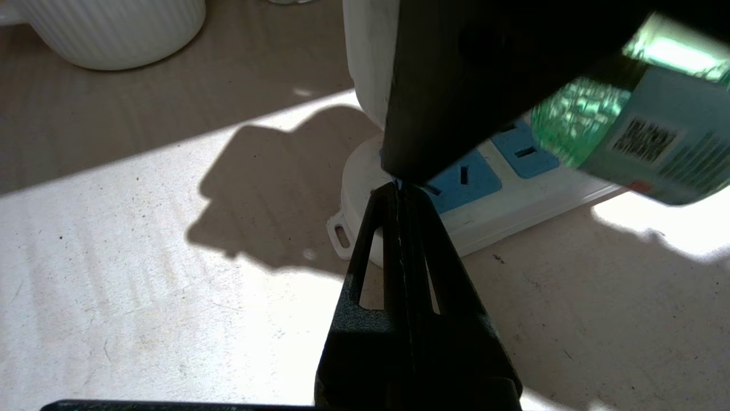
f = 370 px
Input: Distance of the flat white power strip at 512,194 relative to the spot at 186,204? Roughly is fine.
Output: approx. 6 inches
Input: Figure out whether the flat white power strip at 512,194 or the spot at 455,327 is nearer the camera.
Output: the spot at 455,327
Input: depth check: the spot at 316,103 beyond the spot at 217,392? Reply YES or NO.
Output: YES
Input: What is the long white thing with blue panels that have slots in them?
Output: It's a power strip.
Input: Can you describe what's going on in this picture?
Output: A black gripper reaches over a pale tabletop, close to a white power strip with blue sockets. A ribbed white container sits at the top left, and a shiny green item with a printed label is at the right. Bright light falls across the table and casts sharp shadows.
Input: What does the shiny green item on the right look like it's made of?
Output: It looks like clear green plastic or glass.
